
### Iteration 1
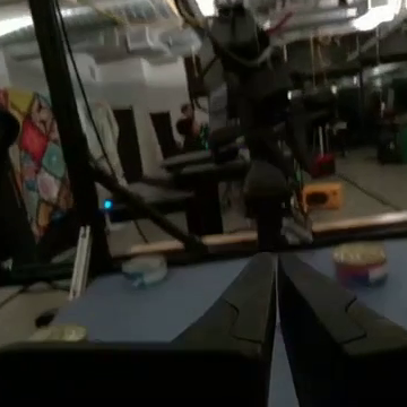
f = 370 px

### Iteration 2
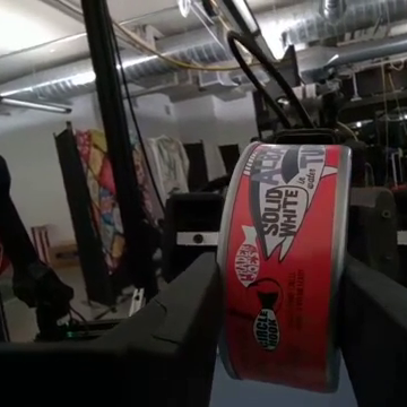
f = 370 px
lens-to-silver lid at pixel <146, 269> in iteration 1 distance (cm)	67.9
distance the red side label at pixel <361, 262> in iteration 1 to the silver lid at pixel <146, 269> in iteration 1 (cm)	37.7
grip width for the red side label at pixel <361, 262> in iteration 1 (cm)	7.8
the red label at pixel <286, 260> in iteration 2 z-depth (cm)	9.2
